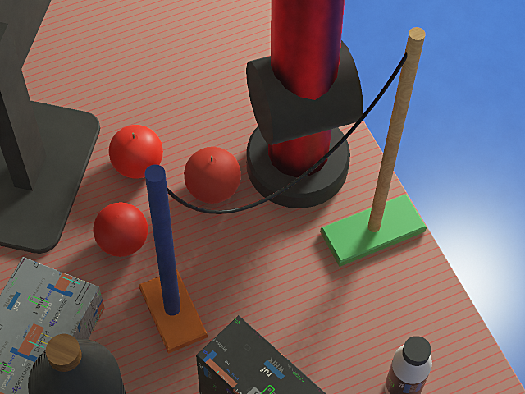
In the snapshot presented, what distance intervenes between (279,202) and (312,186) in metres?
0.049

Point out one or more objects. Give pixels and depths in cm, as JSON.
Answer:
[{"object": "ball", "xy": [120, 229], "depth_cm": 129.2}]

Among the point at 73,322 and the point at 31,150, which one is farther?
the point at 31,150

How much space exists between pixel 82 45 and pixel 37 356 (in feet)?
1.648

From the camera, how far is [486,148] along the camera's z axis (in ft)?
7.992

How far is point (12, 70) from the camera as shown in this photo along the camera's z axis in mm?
1218

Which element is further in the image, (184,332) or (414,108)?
(414,108)

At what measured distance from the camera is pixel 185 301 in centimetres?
129.8

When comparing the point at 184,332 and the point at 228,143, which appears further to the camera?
the point at 228,143

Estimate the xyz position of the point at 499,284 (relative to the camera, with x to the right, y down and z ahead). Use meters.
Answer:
(0.503, 0.186, 2.260)

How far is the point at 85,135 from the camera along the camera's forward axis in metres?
1.425

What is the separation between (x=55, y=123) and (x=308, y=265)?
0.396 m

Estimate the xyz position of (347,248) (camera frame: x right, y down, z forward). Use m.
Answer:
(0.107, 0.065, 1.340)

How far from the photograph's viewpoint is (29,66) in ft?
4.904

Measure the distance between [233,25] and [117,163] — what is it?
0.306 m

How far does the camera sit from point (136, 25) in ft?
5.042

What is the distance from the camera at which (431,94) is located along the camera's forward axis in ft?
8.235

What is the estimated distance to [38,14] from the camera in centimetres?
134.2
